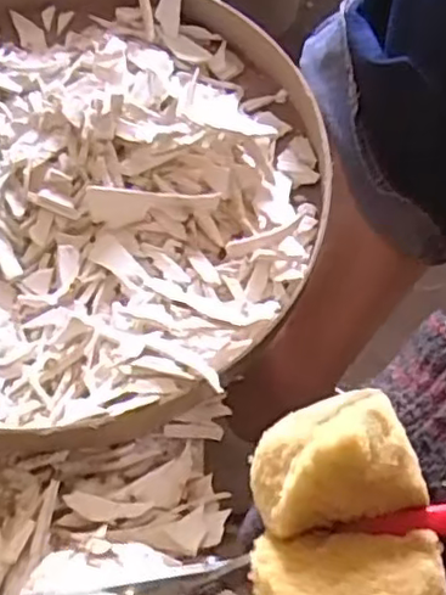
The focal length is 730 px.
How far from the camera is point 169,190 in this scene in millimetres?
408

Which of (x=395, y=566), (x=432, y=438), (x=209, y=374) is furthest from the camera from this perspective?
(x=209, y=374)

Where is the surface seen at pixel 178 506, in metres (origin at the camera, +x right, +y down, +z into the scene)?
(-0.022, 0.099, 0.368)

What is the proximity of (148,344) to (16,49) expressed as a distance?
23.6cm

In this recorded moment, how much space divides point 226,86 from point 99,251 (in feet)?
0.459

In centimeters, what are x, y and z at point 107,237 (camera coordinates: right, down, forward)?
(-6.4, -3.4, 40.4)

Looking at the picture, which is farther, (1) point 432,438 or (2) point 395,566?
(1) point 432,438

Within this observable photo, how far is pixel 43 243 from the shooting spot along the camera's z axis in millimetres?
407

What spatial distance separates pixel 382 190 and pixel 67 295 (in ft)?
0.608

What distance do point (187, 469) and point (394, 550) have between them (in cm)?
15.9

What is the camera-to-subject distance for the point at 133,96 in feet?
1.384

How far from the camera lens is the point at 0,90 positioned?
445 millimetres

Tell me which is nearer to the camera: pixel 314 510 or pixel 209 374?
pixel 314 510

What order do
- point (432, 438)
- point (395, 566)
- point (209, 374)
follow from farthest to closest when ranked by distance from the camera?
point (209, 374)
point (432, 438)
point (395, 566)

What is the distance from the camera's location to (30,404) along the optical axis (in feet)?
1.231

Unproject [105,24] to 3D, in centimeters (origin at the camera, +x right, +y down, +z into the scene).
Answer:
(-8.0, -18.3, 47.2)

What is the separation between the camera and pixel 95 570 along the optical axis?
11.31 inches

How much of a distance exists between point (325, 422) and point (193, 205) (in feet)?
0.619

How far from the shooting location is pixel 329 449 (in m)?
0.233

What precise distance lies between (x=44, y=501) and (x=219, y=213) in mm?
172

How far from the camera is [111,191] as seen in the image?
399 millimetres

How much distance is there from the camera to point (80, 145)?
1.341ft
